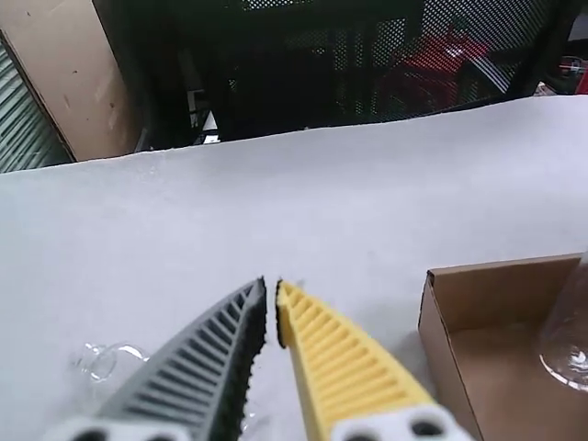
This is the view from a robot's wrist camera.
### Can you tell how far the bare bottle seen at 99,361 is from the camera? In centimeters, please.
26.0 cm.

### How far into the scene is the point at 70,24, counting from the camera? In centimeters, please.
128.6 cm.

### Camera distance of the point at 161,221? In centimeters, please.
36.4 cm.

